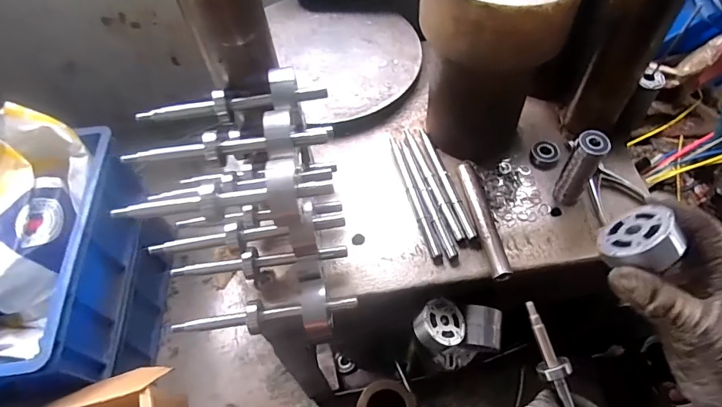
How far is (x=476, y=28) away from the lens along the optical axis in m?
0.379

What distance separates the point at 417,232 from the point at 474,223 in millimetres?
62

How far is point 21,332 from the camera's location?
2.451ft

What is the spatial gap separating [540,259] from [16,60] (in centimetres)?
115.3

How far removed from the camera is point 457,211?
490mm

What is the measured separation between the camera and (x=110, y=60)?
1077mm

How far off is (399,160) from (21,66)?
97.2cm

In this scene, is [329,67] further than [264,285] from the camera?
Yes

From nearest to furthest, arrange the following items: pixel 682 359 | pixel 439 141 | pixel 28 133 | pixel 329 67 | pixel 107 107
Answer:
pixel 682 359, pixel 439 141, pixel 329 67, pixel 28 133, pixel 107 107

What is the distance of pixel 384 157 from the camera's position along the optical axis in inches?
21.36

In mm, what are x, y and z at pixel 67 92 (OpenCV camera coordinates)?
(-660, -254, 1127)

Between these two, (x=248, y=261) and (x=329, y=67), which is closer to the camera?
(x=248, y=261)

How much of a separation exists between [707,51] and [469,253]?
51.3 cm

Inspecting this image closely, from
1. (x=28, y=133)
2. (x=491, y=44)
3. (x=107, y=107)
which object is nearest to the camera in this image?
(x=491, y=44)

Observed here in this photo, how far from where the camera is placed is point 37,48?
1.051 metres

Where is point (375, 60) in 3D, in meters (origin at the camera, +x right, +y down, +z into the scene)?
(0.023, -0.194, 0.616)

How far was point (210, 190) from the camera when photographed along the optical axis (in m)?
0.362

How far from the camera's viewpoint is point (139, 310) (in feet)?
2.779

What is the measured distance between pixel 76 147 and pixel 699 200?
933 mm

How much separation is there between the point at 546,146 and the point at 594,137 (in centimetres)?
9.7

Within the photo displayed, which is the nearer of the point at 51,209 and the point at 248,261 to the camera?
the point at 248,261

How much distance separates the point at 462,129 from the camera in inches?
20.82

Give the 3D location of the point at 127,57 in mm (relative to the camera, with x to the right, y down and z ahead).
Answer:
(-507, -325, 1076)
